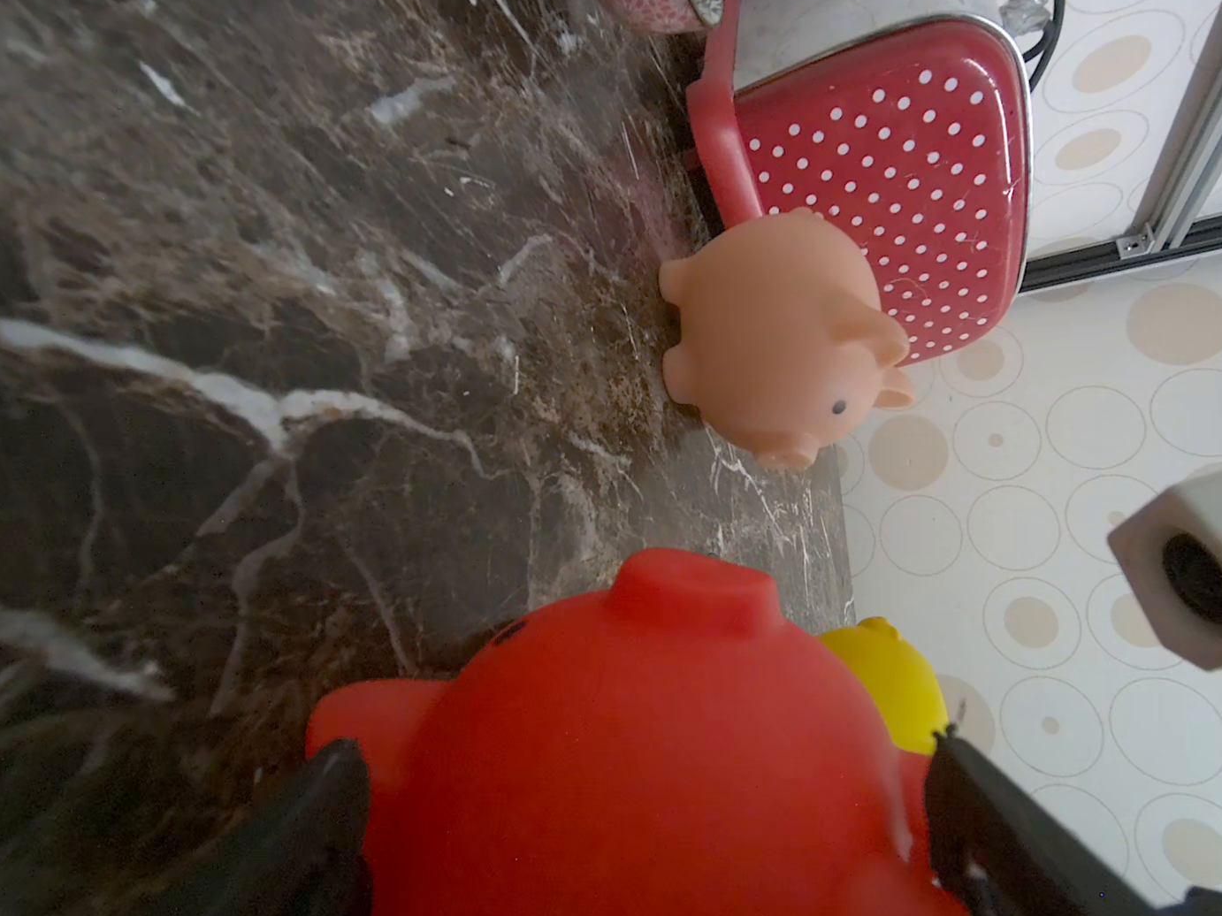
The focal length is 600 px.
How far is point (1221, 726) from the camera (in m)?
0.654
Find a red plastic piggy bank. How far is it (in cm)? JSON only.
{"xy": [652, 790], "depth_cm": 8.3}
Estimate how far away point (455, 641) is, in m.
0.150
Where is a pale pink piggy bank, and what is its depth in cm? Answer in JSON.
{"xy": [787, 355], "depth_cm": 26.6}
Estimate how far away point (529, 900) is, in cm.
7.7
